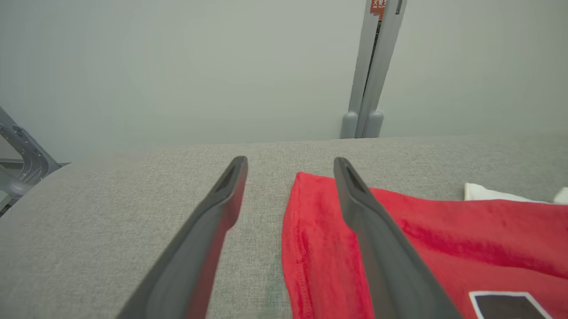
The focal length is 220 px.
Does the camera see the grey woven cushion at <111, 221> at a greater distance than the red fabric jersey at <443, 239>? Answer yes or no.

yes

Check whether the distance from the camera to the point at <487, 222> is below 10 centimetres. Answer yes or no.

no

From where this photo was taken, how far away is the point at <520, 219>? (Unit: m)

roughly 0.170 metres

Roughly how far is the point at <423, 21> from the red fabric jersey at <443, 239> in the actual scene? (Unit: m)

roughly 0.441 metres

